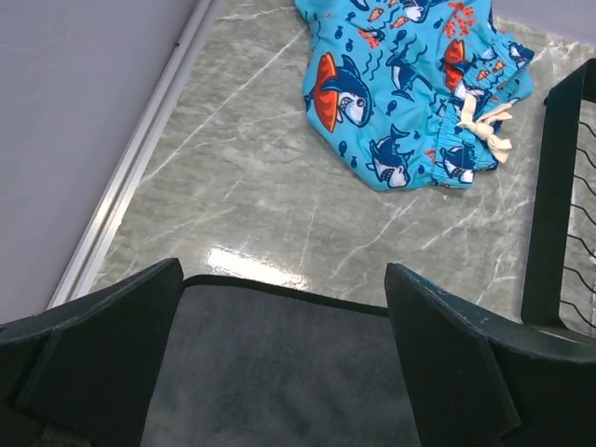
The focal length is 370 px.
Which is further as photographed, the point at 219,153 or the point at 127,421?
the point at 219,153

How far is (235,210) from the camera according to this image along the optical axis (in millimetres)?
387

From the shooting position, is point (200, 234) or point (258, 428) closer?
point (258, 428)

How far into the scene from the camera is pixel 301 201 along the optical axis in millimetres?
394

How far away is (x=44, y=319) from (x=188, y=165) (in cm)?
32.9

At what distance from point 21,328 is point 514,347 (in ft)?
0.327

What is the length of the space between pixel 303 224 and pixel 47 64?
261 millimetres

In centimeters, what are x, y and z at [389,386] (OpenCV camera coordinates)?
(8.9, 15.4, 34.9)

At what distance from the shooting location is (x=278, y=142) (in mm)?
410

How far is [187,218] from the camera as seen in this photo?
381 millimetres

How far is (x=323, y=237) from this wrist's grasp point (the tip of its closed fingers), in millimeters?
239

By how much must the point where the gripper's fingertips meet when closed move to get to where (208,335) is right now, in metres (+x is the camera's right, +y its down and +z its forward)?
(-0.079, 0.087, 0.199)

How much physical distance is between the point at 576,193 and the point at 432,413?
17.34 inches

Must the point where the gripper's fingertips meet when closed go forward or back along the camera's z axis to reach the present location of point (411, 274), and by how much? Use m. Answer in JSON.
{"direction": "back", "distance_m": 0.023}

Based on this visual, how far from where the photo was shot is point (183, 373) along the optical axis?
338mm

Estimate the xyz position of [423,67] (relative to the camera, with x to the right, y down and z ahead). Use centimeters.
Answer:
(13.8, -17.2, 39.4)

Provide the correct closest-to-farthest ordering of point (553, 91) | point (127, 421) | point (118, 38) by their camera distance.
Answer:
point (127, 421) → point (118, 38) → point (553, 91)

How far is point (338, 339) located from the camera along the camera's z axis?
35.6 cm

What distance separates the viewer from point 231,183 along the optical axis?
39.4 cm

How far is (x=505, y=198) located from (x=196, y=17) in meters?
0.442

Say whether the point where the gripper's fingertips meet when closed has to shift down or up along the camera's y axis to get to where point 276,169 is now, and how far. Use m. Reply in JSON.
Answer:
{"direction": "up", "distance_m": 0.079}

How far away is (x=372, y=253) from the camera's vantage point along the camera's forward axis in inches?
15.15

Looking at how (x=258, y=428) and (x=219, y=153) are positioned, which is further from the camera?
(x=219, y=153)

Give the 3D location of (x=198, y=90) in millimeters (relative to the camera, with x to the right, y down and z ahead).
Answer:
(-113, -156, 419)

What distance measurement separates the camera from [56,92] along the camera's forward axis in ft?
0.992

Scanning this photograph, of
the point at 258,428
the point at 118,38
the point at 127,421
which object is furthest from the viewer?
the point at 118,38

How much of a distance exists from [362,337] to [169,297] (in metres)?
0.262
